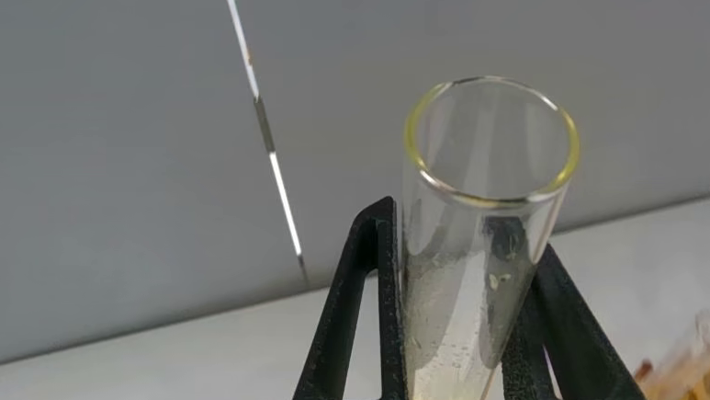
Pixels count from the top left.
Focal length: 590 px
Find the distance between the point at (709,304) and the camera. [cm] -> around 46.1 centimetres
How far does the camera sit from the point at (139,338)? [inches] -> around 19.8 inches
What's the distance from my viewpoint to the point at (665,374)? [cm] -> around 34.0 centimetres
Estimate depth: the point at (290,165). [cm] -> around 42.4 centimetres
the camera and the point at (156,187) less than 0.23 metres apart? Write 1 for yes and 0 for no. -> 0
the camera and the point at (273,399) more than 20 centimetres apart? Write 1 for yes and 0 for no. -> 1
